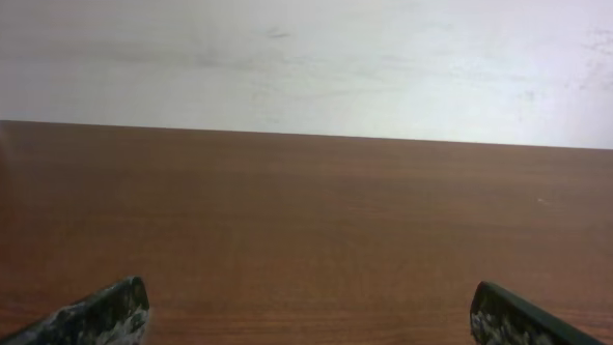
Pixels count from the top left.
How far back from the lens is the spot at pixel (205, 272) in inches?

12.9 inches.

How far are the pale wall located at (315, 53) and the spot at pixel (541, 248) from each other in inches?

16.8 inches.

Estimate the real-world distance between the spot at pixel (260, 62) and the spot at pixel (280, 62). Give it in inches.

1.3 inches.

How far does the spot at pixel (433, 331) sit from the spot at pixel (205, 272) in inches?

8.4 inches.

Give the depth of the pale wall located at (315, 53) relative to the camera. Give it in inches.

22.2 inches.

